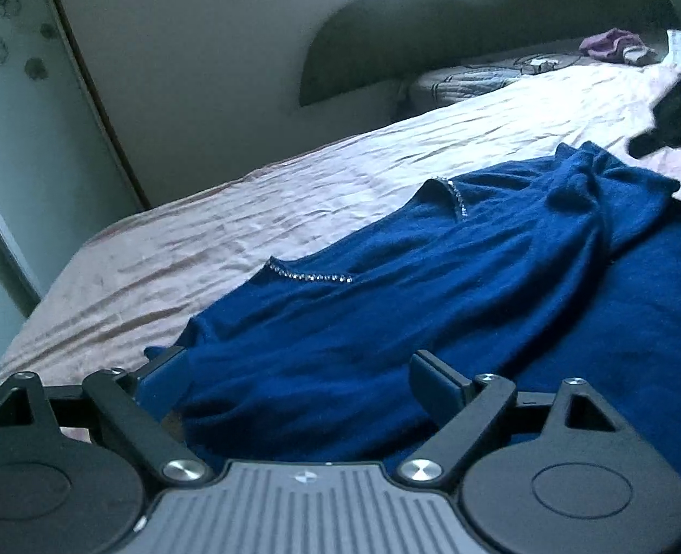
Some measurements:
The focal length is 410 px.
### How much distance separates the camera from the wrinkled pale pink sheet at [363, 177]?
Roughly 51.4 cm

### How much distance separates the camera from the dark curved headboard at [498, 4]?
Roughly 121.9 cm

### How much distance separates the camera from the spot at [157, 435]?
Roughly 6.9 cm

